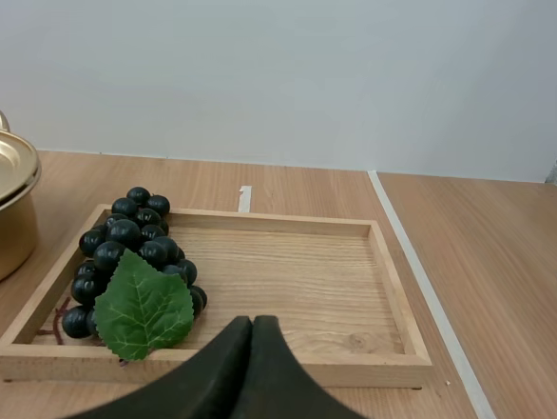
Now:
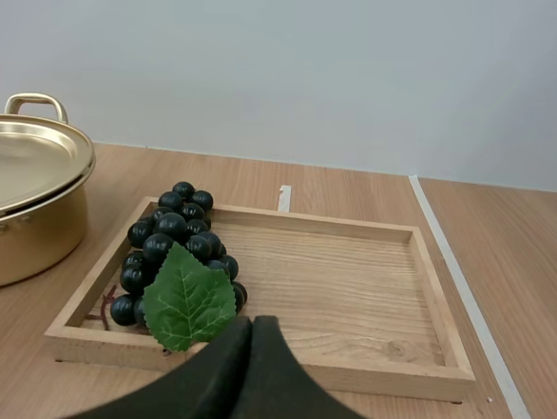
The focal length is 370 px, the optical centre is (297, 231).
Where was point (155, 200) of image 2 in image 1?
[109, 207]
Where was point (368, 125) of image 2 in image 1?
[325, 122]
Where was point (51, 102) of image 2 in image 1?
out of view
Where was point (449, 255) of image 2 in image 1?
[407, 246]
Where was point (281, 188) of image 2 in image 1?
[241, 188]
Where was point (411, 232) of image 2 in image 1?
[369, 226]
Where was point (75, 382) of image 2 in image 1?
[26, 401]
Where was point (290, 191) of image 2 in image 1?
[250, 192]
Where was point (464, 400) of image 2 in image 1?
[423, 385]
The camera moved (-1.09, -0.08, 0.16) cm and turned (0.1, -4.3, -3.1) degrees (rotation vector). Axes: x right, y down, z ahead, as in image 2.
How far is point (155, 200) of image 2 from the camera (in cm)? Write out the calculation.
Match in image 1: (109, 207)
Lens distortion: small
With the camera's turn undone = (109, 207) rotated by (-0.1, 4.3, 3.1) degrees = (144, 199)
Shift in x = 144 - 155 = -11 px
Pixels from centre = 144 - 297 = -153 px
Depth = (focal length * move right - pixels from centre * move ahead) / shift = (370 * (-1.09) - (-153) * 0.16) / (-11) = (-403.3 - (-24.48)) / (-11) = -378.82 / (-11) = 34.4 cm
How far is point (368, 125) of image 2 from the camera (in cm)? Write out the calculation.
Match in image 1: (325, 122)
Lens distortion: small
With the camera's turn undone = (325, 122) rotated by (-0.1, 4.3, 3.1) degrees = (359, 124)
Shift in x = 359 - 368 = -9 px, too small to triangulate
Depth ≈ 45.0 cm
